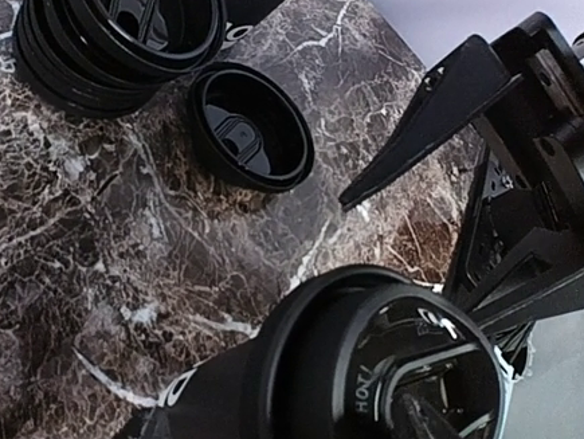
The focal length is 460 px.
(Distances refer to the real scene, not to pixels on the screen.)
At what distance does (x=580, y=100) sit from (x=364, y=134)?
0.24 meters

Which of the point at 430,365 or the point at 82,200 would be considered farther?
the point at 82,200

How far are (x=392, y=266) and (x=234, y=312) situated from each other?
5.60 inches

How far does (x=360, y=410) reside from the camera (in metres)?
0.10

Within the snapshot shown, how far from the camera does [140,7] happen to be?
0.18m

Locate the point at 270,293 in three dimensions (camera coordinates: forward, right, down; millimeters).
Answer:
(258, -12, 42)

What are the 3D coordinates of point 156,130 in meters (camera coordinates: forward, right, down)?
(0.249, -0.076, -0.049)

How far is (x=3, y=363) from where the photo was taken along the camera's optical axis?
0.16 m

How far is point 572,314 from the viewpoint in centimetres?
53.8

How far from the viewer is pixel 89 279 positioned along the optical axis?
0.643 feet

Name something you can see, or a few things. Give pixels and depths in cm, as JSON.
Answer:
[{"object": "cup", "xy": [352, 396], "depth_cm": 10.1}]

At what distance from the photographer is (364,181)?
167mm

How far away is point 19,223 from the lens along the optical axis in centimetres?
18.3

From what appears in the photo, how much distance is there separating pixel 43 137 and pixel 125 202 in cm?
5.4

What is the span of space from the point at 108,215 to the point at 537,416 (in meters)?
0.43

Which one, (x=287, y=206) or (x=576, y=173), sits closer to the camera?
(x=576, y=173)

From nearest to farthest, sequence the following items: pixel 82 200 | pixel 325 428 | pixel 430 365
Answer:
pixel 325 428, pixel 430 365, pixel 82 200

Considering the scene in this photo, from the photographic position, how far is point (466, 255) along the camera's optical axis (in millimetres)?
395
